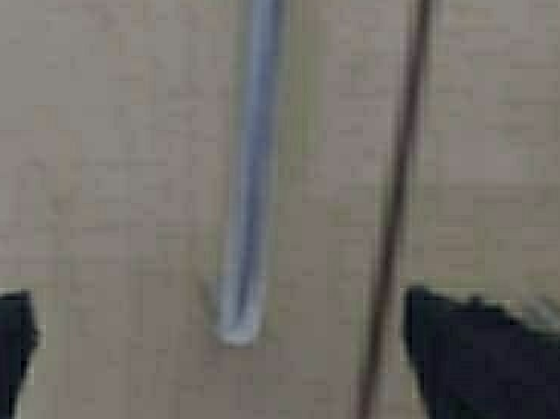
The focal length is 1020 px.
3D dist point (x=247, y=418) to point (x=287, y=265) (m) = 0.038
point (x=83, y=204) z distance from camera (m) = 0.215
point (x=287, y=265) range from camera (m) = 0.226
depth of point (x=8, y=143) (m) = 0.208
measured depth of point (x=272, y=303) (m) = 0.228
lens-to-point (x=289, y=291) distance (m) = 0.227
